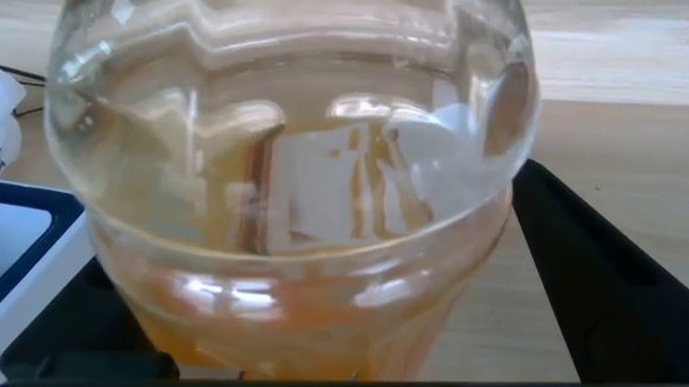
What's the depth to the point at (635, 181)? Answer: Approximately 12.9 in.
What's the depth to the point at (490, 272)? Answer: Approximately 10.0 in.
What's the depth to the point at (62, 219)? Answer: Approximately 7.2 in.
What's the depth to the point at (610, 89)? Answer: Approximately 16.9 in.
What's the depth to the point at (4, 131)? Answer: Approximately 11.7 in.
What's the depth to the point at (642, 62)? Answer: Approximately 16.1 in.
